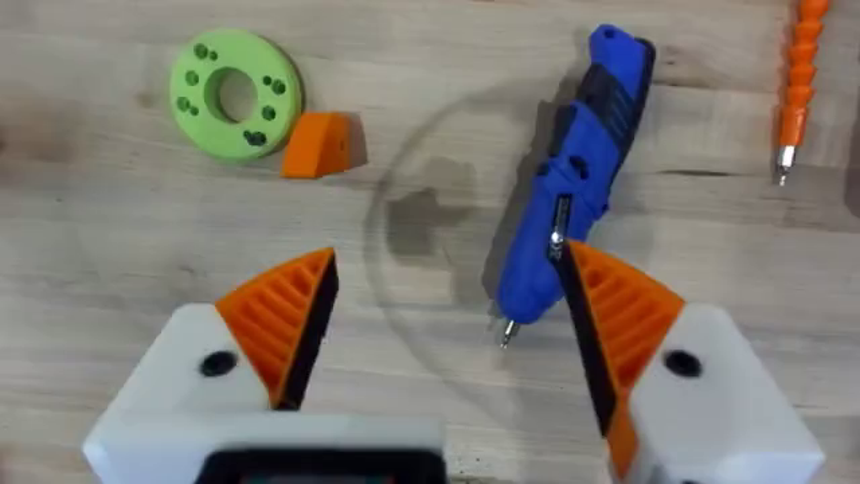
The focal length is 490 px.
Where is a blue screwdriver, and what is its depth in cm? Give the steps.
Position in the image: (598, 120)
Opposite edges: (525, 322), (627, 33)
Span in the image = √((627 − 525)² + (322 − 33)²) = 306 px
Real span ≈ 20.1 cm
Distance = focal length × real span ÷ span in the image = 490 × 20.1 ÷ 306 = 32.2 cm
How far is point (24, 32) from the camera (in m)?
0.36
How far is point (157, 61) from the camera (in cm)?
36.0
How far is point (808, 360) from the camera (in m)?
0.38
